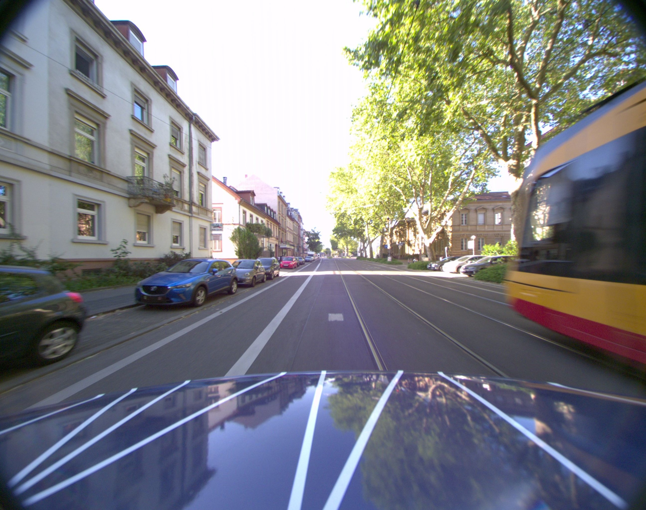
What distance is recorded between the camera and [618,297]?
101 inches

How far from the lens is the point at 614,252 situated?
2841 mm

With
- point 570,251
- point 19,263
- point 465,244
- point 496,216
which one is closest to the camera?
point 570,251

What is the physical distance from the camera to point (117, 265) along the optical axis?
36.0 ft

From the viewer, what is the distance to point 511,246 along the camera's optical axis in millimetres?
22160

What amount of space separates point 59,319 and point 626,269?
7.46 m

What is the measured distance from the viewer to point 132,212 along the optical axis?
39.8 feet

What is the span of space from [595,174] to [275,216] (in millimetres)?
46324

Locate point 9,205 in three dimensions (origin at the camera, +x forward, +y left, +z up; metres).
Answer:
(7.53, 10.44, 1.72)

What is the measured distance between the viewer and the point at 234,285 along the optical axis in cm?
994

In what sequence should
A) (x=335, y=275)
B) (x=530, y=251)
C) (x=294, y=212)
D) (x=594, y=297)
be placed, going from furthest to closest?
1. (x=294, y=212)
2. (x=335, y=275)
3. (x=530, y=251)
4. (x=594, y=297)

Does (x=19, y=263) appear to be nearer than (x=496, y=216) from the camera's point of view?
Yes

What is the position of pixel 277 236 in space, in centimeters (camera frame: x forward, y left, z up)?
(4760, 979, 450)

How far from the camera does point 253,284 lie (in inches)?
475

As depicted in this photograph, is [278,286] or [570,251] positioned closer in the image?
[570,251]

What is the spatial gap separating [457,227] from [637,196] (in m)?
41.0

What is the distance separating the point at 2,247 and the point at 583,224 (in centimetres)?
1449

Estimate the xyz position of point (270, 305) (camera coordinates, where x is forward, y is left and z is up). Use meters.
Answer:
(7.96, 1.89, -1.68)

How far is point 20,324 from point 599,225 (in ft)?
25.4

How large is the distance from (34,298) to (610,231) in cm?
775

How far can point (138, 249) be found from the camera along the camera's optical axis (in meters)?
12.5

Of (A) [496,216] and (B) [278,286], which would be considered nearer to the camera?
(B) [278,286]

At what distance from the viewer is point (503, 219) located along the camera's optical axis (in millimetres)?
37768
